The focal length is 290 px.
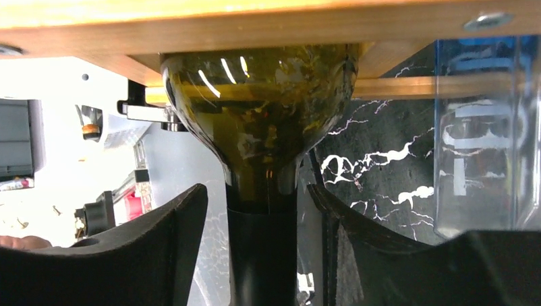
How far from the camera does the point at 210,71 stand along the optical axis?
84 mm

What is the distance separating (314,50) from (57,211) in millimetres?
1016

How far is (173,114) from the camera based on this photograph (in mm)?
243

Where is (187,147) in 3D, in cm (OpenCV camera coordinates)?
(-14.8, -0.9, 52.2)

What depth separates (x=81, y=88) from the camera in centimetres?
24.7

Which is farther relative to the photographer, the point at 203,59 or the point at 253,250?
the point at 253,250

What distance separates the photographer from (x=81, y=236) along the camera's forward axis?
0.869m

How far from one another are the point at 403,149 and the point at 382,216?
0.058m

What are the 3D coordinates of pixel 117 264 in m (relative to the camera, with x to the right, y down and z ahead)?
(-0.032, 0.024, 0.061)

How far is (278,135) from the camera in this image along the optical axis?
9.5cm

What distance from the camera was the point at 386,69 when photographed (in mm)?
129

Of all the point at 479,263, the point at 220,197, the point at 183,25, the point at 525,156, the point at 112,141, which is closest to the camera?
the point at 479,263

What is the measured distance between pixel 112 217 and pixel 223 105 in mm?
922

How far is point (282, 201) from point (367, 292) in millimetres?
52

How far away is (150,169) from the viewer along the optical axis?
0.681 metres

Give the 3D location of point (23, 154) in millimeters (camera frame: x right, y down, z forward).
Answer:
(-1425, 10, 1676)

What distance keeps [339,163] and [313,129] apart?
0.590ft

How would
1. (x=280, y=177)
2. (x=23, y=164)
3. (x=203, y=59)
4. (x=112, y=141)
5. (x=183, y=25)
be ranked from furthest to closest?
(x=23, y=164)
(x=112, y=141)
(x=280, y=177)
(x=203, y=59)
(x=183, y=25)

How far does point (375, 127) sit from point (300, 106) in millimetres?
171

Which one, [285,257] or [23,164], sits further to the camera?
[23,164]

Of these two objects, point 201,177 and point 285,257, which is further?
point 201,177

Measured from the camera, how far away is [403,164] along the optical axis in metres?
0.226

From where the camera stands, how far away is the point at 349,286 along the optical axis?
0.074 meters
